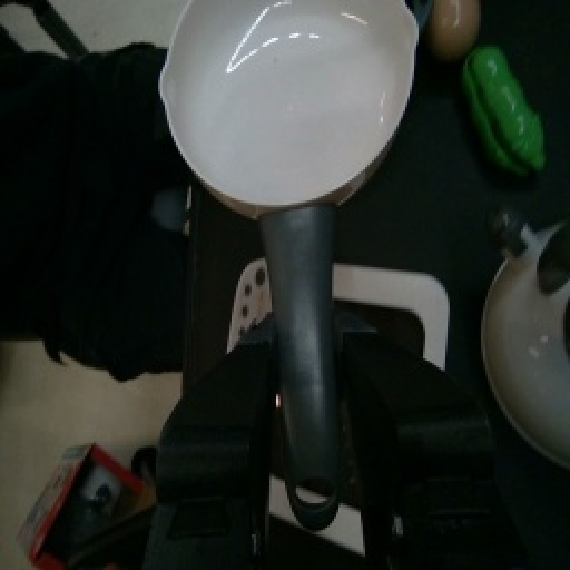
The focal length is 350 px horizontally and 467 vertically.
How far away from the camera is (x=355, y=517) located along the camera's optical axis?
25.6 centimetres

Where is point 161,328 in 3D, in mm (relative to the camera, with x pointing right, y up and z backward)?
(-218, -56, -617)

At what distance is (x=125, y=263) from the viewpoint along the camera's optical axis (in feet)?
2.072

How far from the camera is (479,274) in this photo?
0.841 feet

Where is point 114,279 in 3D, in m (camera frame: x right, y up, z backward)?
(-0.309, 0.009, -0.632)

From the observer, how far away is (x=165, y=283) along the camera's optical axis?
0.617m

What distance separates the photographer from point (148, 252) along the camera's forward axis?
24.78 inches

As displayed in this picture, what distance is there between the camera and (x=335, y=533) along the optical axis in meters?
0.265

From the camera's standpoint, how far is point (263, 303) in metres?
0.322

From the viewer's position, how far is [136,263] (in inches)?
24.78

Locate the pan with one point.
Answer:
(290, 101)

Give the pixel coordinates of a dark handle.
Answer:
(301, 335)
